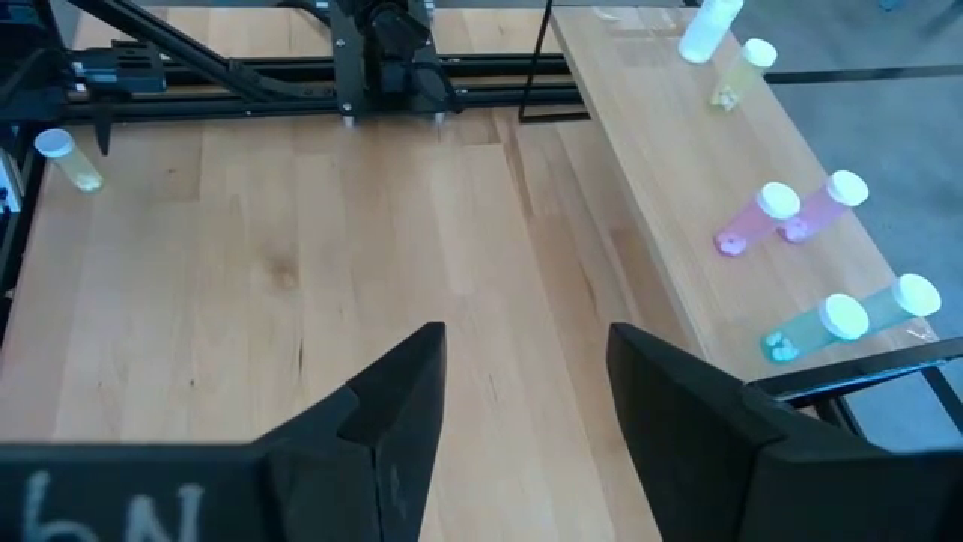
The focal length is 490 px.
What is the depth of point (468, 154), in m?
0.571
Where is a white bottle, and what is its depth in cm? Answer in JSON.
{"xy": [697, 35], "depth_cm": 46.1}
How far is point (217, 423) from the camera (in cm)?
39.5
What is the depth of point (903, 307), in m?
0.304
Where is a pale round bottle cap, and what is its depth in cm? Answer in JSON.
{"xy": [844, 316], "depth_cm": 28.7}
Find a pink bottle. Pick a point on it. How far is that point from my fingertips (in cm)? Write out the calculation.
Where the fingertips would meet: at (528, 349), depth ≈ 10.9 cm
Pink bottle: at (774, 205), depth ≈ 32.1 cm
Ahead = object depth − fingertip depth = 32.1 − 10.9 = 21.2 cm
Right of the fingertips ≈ 18.4 cm
Down from the fingertips ≈ -5.9 cm
Total distance = √(ahead² + right² + down²) = √(21.2² + 18.4² + (-5.9)²) = 28.7 cm
